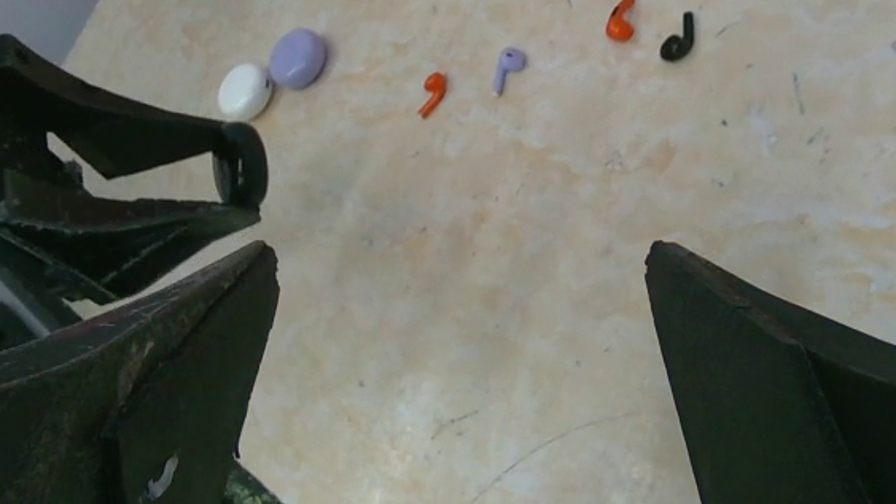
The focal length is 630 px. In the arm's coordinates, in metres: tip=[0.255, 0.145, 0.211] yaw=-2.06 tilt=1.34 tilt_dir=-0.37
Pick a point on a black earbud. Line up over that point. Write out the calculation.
Black earbud: pixel (675, 48)
Going straight down, the gripper lands at: (646, 360)
Error right in the picture: about 0.039 m
Error up in the picture: about 0.168 m
Picture right, in the arm's axes = (cos(yaw), sin(yaw)) = (cos(-2.06), sin(-2.06)) = (-0.470, -0.883)
Picture up, in the arm's axes = (-sin(yaw), cos(yaw)) = (0.883, -0.470)
Move = error right * picture right + error up * picture up = 0.039 * (-0.470, -0.883) + 0.168 * (0.883, -0.470) = (0.130, -0.113) m
New position = tip + move = (0.255, 0.145) + (0.130, -0.113) = (0.385, 0.032) m
Distance to move = sqrt(0.130^2 + (-0.113)^2) = 0.172 m
Lined up already (within 0.02 m)? 0.172 >= 0.02, so no
